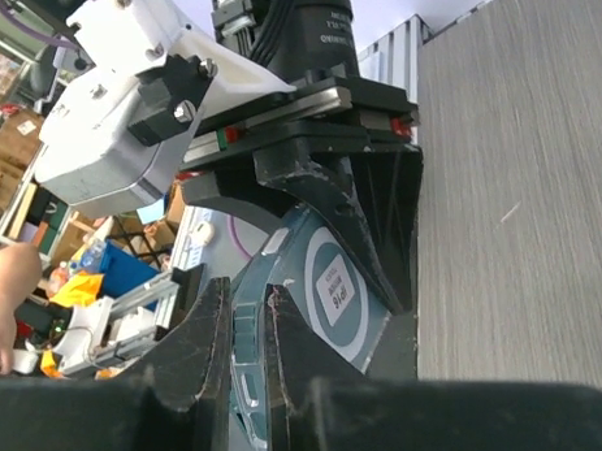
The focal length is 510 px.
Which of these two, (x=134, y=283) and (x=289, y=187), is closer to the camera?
(x=289, y=187)

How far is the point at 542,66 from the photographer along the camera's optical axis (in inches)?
20.95

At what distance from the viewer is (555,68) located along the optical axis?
519 millimetres

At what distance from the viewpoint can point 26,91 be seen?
12.439ft

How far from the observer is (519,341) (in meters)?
0.415

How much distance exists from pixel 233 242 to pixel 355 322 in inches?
25.12

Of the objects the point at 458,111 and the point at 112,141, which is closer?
the point at 112,141

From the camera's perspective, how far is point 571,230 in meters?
0.428

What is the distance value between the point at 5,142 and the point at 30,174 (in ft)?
0.947

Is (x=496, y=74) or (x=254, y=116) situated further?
(x=496, y=74)

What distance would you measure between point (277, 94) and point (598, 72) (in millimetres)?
427

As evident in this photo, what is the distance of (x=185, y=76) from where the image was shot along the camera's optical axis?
127mm

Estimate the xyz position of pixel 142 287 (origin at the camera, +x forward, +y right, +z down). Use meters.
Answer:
(0.996, -0.318, 0.125)

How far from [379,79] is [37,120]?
3.691 metres

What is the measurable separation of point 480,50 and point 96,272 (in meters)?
2.290

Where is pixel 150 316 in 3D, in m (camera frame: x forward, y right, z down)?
(0.940, -0.285, 0.172)

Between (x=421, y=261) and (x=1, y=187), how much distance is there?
3612 mm

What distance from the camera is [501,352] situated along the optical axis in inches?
16.55

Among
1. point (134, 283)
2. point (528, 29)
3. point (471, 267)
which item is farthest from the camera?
point (134, 283)

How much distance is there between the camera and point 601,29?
501mm

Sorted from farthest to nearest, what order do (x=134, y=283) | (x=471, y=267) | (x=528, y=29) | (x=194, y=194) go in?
(x=134, y=283), (x=528, y=29), (x=471, y=267), (x=194, y=194)

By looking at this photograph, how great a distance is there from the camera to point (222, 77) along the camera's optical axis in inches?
6.09

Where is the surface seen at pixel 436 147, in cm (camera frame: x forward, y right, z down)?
(59.3, 15.2, -8.9)
